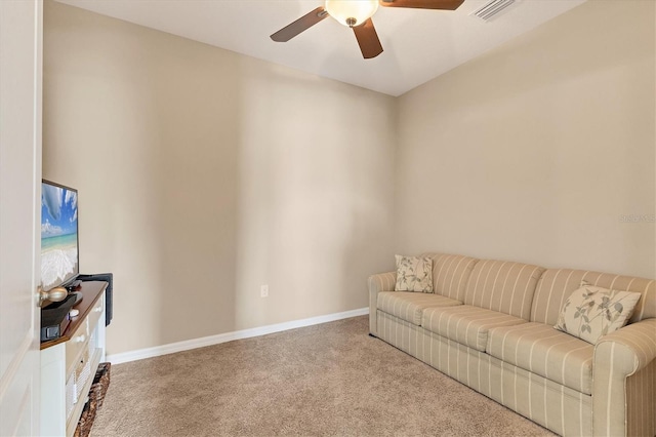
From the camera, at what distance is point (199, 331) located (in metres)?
3.02

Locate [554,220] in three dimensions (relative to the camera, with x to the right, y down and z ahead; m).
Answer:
(1.84, 0.01, 2.65)

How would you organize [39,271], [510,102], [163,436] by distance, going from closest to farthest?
[39,271]
[163,436]
[510,102]

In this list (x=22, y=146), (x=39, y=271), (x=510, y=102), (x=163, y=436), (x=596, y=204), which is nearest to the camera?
(x=22, y=146)

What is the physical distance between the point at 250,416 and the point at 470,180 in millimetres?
2852

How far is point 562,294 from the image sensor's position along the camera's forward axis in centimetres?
234

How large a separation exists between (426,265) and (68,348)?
2.90 meters

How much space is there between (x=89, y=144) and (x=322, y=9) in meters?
2.08

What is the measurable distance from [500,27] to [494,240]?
73.6 inches

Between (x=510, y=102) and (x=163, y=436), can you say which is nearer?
(x=163, y=436)

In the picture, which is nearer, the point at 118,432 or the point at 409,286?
the point at 118,432

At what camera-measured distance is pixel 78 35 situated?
8.35 ft

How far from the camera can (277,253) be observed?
11.3ft

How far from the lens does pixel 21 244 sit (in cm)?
68

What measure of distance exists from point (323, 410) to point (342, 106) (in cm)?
314

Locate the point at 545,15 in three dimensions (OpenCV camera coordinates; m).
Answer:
(1.75, -1.63, 2.62)

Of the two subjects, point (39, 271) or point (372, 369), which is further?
point (372, 369)

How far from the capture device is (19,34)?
0.67 meters

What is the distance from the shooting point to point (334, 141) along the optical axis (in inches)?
150

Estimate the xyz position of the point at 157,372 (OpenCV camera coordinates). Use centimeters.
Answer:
(-132, 119, 251)

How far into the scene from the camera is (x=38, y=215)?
2.74ft

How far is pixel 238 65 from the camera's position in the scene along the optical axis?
322 centimetres

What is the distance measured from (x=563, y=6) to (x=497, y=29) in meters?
0.46
